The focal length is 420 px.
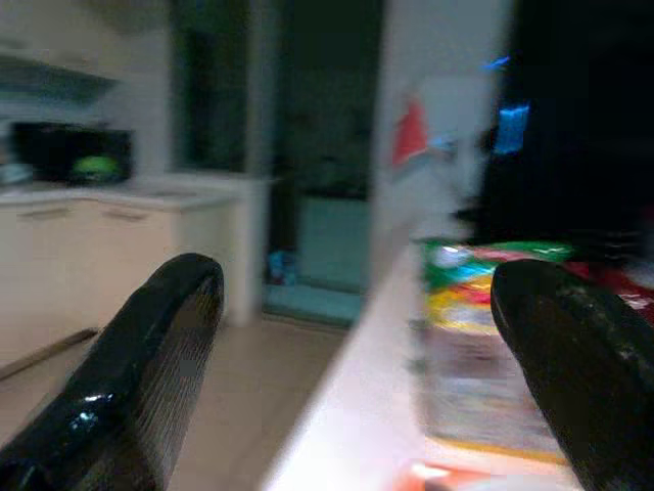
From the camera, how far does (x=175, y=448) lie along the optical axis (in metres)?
0.072

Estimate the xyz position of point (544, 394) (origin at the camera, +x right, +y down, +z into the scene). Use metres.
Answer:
(0.043, 0.030, 0.082)

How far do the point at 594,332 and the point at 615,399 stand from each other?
1.0 cm

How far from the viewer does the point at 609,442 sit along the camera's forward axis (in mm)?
65

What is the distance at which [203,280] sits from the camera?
0.282 ft

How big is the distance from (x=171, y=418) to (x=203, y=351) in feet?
0.068

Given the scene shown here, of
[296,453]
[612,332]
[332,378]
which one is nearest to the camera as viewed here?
[612,332]

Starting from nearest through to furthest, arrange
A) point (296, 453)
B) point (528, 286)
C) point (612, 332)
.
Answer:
1. point (612, 332)
2. point (528, 286)
3. point (296, 453)

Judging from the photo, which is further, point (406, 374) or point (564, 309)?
point (406, 374)

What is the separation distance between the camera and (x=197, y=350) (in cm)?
8.4

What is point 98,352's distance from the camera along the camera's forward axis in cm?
6.1

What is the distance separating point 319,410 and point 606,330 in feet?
1.205

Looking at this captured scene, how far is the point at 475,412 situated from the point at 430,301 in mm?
104

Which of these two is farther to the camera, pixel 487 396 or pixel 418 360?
pixel 418 360

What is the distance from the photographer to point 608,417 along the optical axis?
0.213 feet

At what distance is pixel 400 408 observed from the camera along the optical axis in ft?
1.316

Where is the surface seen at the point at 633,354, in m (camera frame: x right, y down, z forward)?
(0.045, 0.017, 0.061)

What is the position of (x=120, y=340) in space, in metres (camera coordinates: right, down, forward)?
(-0.031, 0.015, 0.063)

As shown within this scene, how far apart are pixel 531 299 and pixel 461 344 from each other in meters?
0.289

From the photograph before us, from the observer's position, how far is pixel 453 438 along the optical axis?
0.364 metres

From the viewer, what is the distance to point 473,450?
1.155ft

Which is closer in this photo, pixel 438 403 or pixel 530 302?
pixel 530 302

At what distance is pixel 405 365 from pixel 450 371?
0.128m
